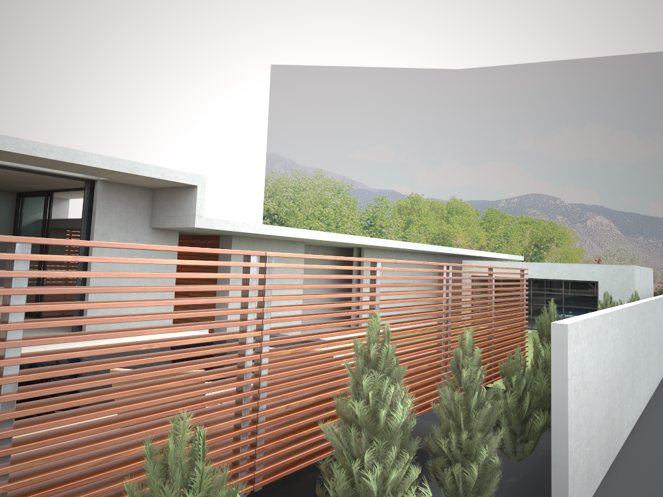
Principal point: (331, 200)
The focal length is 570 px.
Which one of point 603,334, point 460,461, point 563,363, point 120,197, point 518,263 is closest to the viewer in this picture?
point 460,461

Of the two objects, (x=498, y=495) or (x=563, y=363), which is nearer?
(x=563, y=363)

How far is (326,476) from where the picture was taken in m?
4.11

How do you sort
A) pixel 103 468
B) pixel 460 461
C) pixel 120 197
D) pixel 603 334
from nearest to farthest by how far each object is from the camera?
pixel 103 468 < pixel 460 461 < pixel 603 334 < pixel 120 197

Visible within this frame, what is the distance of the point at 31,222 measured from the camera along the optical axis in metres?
15.0

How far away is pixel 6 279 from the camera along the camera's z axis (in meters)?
2.88

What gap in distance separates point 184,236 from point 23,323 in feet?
47.8

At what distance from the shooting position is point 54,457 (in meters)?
2.96

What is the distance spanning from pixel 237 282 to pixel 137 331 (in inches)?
489

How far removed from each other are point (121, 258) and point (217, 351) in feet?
3.36

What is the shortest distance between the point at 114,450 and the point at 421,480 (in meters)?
5.55

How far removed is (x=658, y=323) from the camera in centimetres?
1575

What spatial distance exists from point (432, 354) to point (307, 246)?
14.1 meters

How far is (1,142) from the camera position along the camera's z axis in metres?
9.16

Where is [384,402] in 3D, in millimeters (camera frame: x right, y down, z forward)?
(385, 1476, 4171)

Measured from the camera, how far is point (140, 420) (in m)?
3.41

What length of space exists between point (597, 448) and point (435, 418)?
366 cm

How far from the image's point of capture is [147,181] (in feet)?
40.1

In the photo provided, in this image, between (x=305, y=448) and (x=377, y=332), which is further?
(x=305, y=448)

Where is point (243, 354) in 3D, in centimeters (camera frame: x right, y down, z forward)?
(-65, 114, 423)

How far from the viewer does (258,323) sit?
4297 millimetres

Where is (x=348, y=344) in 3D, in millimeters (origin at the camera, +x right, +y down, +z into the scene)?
(309, 2599, 10314)

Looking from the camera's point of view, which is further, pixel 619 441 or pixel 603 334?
pixel 619 441
